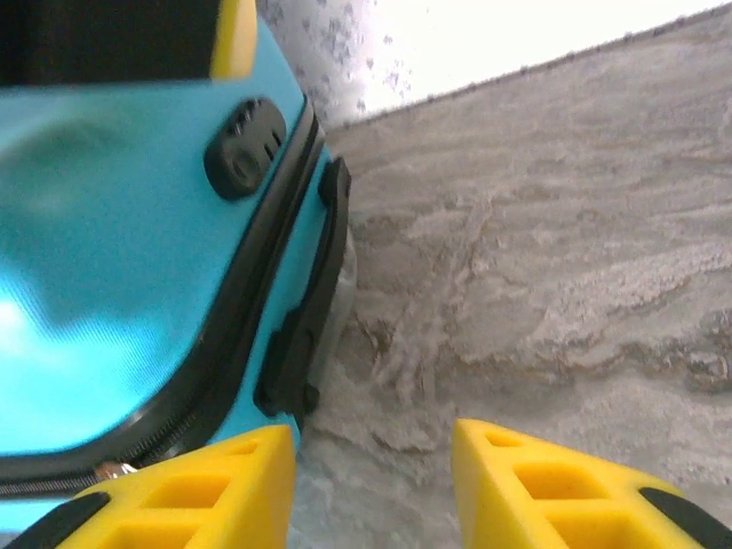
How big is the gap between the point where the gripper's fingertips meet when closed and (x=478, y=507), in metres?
0.03

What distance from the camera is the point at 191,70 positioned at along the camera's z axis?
103mm

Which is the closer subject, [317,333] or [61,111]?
[61,111]

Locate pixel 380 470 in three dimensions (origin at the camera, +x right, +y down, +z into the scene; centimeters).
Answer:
(0.7, 10.9, 24.8)

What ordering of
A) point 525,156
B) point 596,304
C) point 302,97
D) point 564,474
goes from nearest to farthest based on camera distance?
point 564,474 < point 596,304 < point 302,97 < point 525,156

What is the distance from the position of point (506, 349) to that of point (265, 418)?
148 millimetres

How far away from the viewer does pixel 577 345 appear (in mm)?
260

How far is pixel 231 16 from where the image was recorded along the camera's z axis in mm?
107

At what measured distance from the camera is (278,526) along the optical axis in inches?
3.25

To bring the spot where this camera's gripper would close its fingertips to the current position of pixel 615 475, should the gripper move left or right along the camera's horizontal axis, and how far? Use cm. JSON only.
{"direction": "right", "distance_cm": 3.7}

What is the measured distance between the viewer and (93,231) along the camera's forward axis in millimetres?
157

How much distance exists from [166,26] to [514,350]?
0.794 ft

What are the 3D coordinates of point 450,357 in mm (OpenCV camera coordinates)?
(52, 52, 284)

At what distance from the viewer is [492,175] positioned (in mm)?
403

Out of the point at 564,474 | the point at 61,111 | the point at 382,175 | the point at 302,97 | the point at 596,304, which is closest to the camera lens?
the point at 564,474

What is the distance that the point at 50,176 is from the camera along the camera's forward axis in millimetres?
150

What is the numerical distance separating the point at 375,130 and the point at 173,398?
1.465 ft

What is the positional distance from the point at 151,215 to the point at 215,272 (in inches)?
1.46

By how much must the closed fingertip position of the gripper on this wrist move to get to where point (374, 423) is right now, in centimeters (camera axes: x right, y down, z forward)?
(0.3, 5.5, 17.7)

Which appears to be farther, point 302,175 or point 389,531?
point 302,175

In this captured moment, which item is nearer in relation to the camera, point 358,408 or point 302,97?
point 358,408

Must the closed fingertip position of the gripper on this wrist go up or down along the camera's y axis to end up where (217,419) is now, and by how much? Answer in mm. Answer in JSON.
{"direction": "down", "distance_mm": 26}

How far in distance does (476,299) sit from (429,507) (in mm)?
139

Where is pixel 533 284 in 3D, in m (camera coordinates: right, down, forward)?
(0.112, 0.006, 0.302)

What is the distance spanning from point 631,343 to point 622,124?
23.6 centimetres

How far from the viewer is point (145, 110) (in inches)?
7.39

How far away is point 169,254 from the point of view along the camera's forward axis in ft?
0.60
